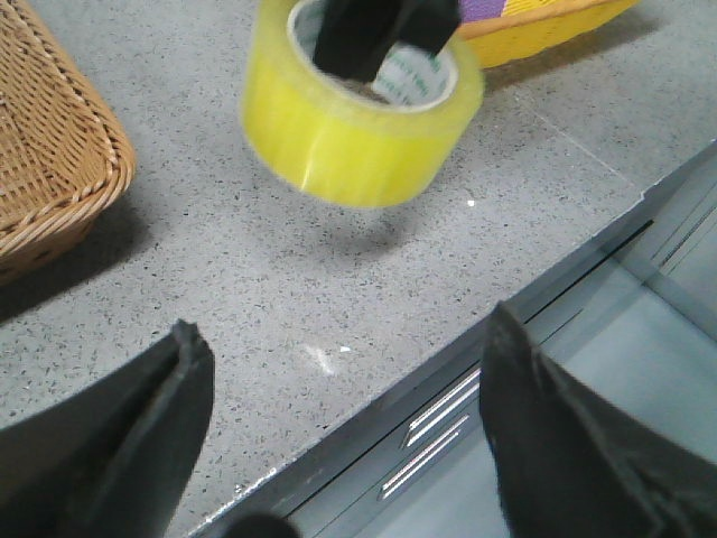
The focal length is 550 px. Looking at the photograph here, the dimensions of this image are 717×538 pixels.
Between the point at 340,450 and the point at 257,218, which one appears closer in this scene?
the point at 340,450

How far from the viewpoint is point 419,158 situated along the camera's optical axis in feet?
0.790

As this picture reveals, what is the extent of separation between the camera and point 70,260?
12.60 inches

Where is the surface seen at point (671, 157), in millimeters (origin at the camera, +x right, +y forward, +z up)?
(230, 409, 64)

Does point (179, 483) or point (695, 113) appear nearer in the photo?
point (179, 483)

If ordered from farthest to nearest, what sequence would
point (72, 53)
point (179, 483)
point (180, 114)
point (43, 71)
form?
point (72, 53) > point (180, 114) > point (43, 71) > point (179, 483)

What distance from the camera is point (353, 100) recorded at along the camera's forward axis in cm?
22.7

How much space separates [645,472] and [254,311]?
0.852 feet

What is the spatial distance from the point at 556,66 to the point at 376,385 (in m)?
0.326

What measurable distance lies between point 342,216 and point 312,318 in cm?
7.7

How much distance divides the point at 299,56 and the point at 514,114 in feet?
0.793

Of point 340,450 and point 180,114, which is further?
point 180,114

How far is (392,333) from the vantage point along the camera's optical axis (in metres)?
0.307

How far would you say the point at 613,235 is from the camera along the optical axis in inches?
15.35

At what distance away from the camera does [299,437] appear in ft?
0.885

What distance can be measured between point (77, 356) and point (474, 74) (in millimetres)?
246

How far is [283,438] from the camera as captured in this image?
0.269 metres

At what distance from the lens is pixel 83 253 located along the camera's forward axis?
1.060 ft

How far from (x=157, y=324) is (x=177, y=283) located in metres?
0.027

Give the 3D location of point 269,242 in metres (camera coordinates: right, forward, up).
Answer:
(-0.055, 0.338, 0.001)

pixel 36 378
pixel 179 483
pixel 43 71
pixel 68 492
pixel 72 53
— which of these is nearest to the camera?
pixel 68 492

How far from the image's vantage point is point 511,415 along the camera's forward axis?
99 mm

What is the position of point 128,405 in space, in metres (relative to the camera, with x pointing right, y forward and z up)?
(-0.033, 0.080, -0.023)
